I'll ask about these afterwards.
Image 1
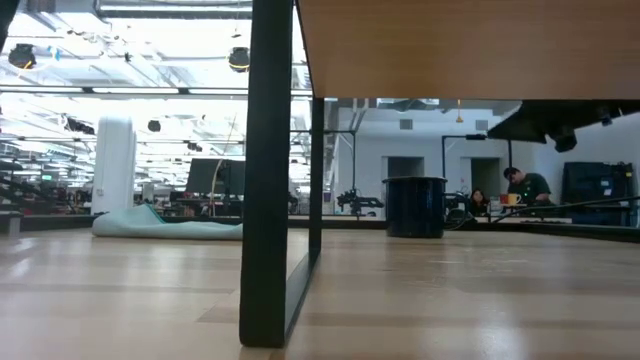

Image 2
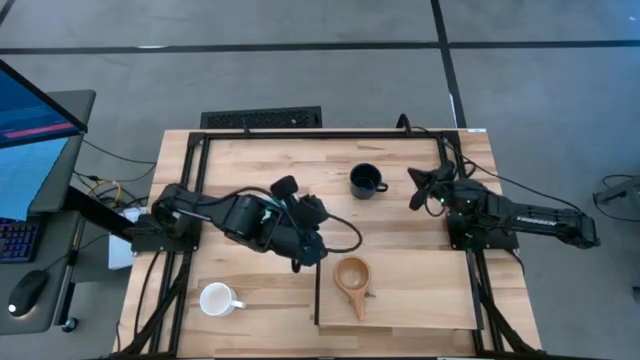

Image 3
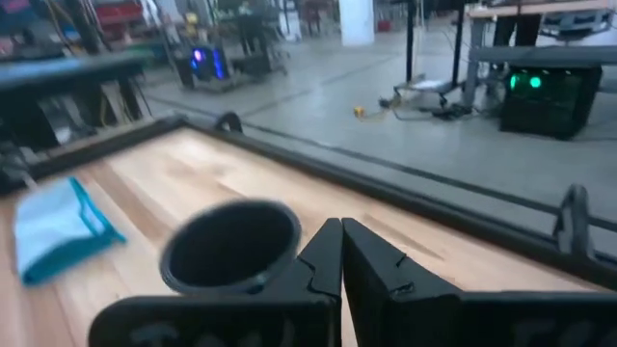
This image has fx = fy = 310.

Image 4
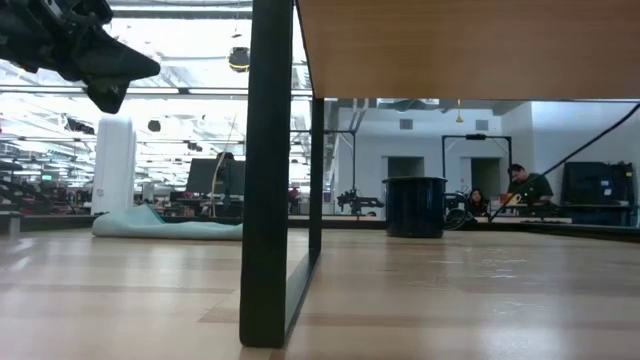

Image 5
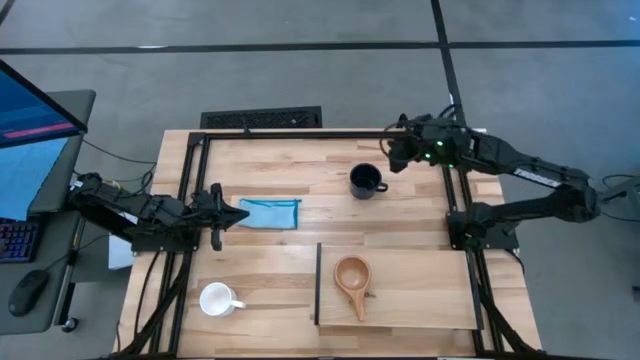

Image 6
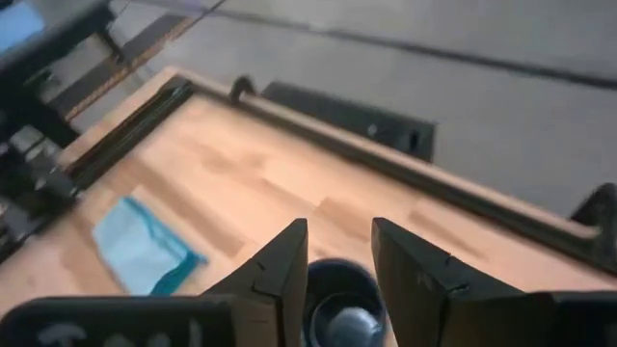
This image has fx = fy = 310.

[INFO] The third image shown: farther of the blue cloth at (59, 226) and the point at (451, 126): The point at (451, 126)
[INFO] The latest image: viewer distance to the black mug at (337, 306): 0.33 m
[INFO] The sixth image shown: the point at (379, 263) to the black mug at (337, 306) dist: 0.27 m
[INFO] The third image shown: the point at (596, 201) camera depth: 1.60 m
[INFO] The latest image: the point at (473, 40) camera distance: 1.89 m
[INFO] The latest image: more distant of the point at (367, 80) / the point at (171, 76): The point at (367, 80)
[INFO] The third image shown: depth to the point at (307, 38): 5.61 m
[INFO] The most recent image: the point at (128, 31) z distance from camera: 3.33 m
